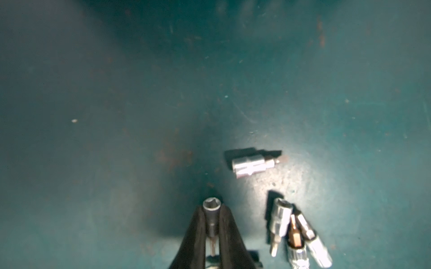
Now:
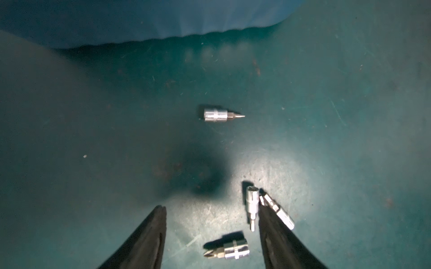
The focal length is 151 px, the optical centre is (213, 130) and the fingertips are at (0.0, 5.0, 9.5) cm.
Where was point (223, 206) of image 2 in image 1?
[239, 216]
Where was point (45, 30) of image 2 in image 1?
out of view
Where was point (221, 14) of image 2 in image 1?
out of view
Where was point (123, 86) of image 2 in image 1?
[130, 35]
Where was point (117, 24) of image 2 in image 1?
out of view
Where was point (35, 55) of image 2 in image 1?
out of view
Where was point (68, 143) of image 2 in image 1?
[56, 101]
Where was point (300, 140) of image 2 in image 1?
[361, 150]
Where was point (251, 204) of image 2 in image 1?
[277, 223]
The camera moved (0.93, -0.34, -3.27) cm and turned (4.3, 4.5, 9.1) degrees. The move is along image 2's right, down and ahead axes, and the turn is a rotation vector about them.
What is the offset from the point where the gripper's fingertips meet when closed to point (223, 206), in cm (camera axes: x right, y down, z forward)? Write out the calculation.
Match in image 1: (239, 216)
Lens distortion: small
Without the rotation = (239, 216) rotated by (-4.3, -4.5, -9.1) degrees = (242, 226)
Parallax in y = 226 − 206 = 20 px
Pixels from centre = 226 − 130 = 96 px
Depth = (focal length × move down − pixels from centre × move ahead) ÷ parallax = (151 × (-0.34) − 96 × (-3.27)) ÷ 20 = (-51.34 − (-313.92)) ÷ 20 = 262.58 ÷ 20 = 13.1 cm
Right of the camera ≈ 0.8 cm
Down from the camera ≈ 6.2 cm
Offset = (right, down, depth) − fingertips = (0.8, 6.2, 13.1) − (0.0, 5.0, 9.5) = (0.8, 1.2, 3.6) cm
Would closing now pinch that exact spot? no
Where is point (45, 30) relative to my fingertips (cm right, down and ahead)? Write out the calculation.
Match in image 1: out of view, so can't triangulate
Depth ≈ 8.0 cm
Right of the camera ≈ -8.9 cm
Down from the camera ≈ -5.0 cm
Offset = (right, down, depth) − fingertips = (-8.9, -5.0, 8.0) − (0.0, 5.0, 9.5) = (-8.9, -10.0, -1.5) cm
Would closing now pinch that exact spot? no
